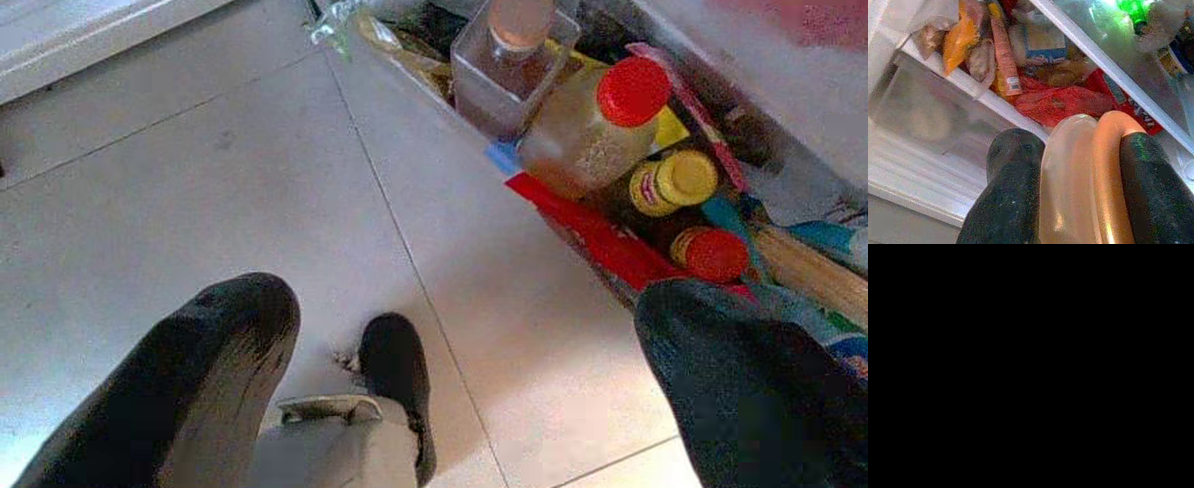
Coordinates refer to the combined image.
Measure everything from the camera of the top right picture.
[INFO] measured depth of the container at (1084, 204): 8 cm
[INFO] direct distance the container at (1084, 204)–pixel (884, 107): 65 cm
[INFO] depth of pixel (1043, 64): 59 cm
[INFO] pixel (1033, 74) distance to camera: 59 cm
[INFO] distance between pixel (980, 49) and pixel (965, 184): 38 cm
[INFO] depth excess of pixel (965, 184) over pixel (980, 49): 23 cm
